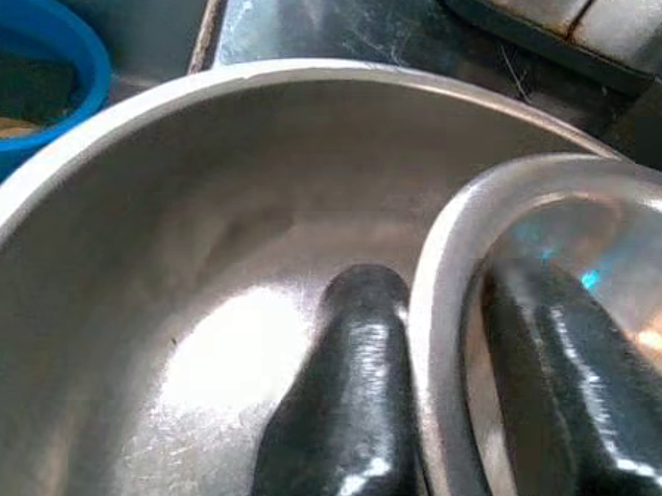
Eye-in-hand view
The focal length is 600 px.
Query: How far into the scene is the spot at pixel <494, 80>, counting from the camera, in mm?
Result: 229
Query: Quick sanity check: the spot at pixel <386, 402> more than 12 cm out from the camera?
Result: No.
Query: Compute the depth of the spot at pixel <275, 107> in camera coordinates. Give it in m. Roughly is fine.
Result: 0.13
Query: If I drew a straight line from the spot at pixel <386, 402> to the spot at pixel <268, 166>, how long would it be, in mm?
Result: 80
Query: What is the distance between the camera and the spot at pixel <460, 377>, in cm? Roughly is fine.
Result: 8
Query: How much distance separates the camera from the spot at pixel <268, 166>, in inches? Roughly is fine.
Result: 5
